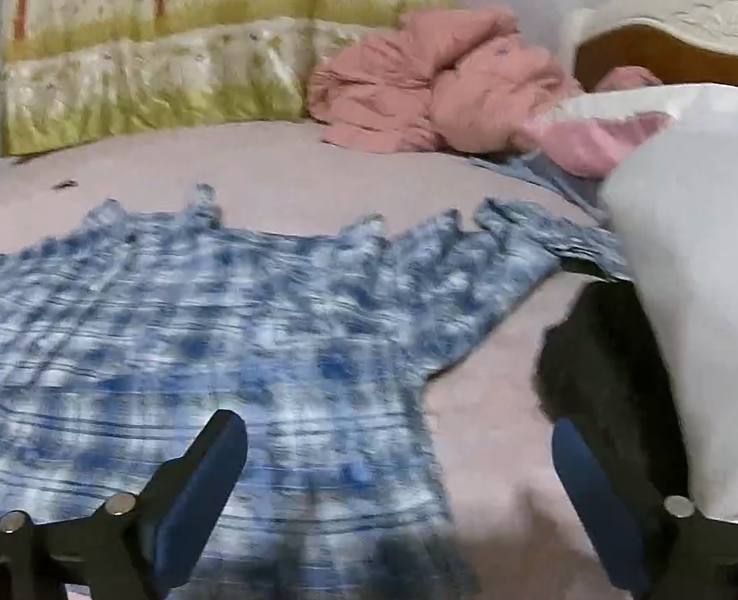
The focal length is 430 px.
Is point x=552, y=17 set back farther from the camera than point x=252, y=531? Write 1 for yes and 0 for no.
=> 1
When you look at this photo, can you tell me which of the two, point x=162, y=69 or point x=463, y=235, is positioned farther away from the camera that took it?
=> Point x=162, y=69.
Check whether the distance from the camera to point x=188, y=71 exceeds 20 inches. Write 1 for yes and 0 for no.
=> 1
